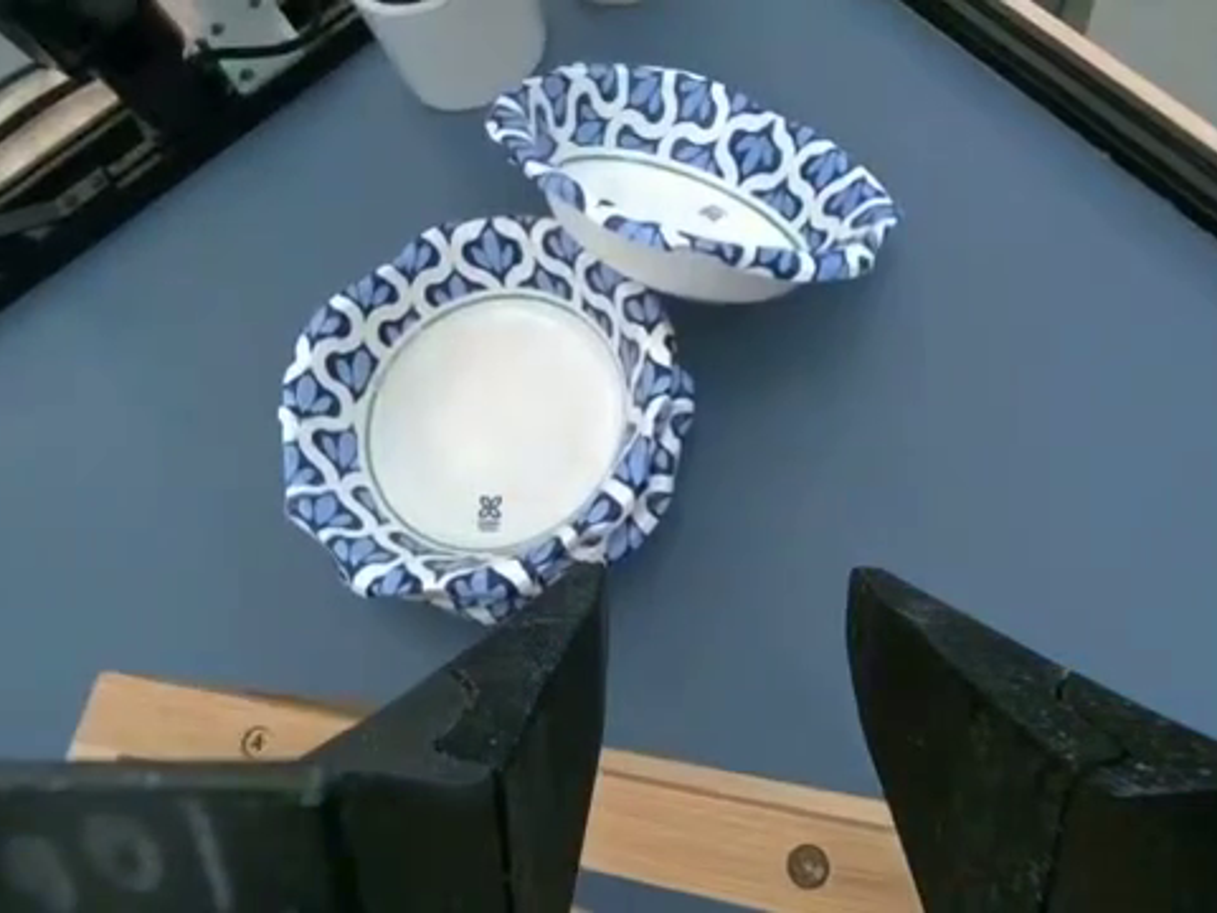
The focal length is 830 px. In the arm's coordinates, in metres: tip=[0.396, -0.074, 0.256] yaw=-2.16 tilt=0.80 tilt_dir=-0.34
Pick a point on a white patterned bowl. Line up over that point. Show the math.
White patterned bowl: at (488, 407)
Where the gripper would land: (831, 748)
Error right in the image ≈ -0.149 m
Error up in the image ≈ 0.158 m
Image right, in the arm's axes = (cos(yaw), sin(yaw)) = (cos(-2.16), sin(-2.16)) = (-0.556, -0.831)
Image up, in the arm's axes = (-sin(yaw), cos(yaw)) = (0.831, -0.556)
Move = error right × image right + error up × image up = -0.149 × (-0.556, -0.831) + 0.158 × (0.831, -0.556) = (0.214, 0.036) m
New position = tip + move = (0.396, -0.074) + (0.214, 0.036) = (0.610, -0.038) m
Length of the move = √(0.214² + 0.036²) = 0.217 m
Lined up before moving (within 0.02 m)? 0.217 ≥ 0.02, so no
